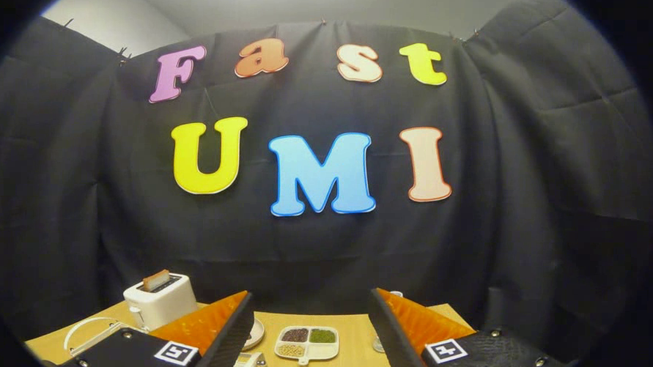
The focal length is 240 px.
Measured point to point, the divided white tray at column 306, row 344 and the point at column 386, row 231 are 47.0cm apart.
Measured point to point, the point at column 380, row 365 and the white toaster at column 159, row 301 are 54.6cm apart.
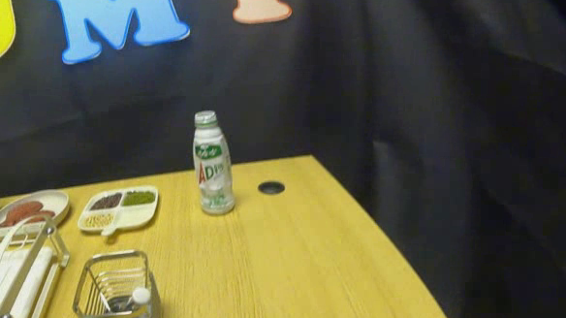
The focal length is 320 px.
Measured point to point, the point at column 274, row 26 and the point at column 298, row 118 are 29.4cm apart.
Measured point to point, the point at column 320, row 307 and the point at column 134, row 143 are 66.6cm apart.
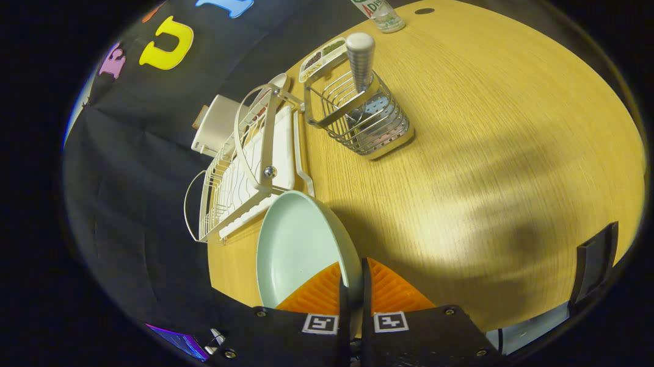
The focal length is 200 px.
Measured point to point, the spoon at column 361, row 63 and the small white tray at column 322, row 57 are 43.9cm apart.
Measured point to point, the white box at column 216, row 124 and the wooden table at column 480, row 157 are 63.2cm apart.
